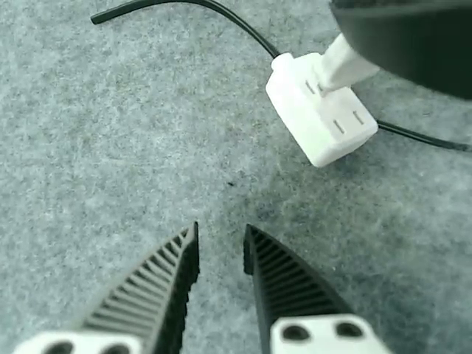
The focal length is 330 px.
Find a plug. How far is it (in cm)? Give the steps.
Pixel: (330, 123)
Endpoints: (282, 54), (350, 152)
Size in the image = √((350 - 282)² + (152 - 54)²) = 119 px
Actual size ≈ 5.6 cm
Distance = focal length · actual size / size in the image = 330 · 5.6 / 119 = 15.5 cm
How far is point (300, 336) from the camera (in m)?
0.075
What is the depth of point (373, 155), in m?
0.160
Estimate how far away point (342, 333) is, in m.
0.075
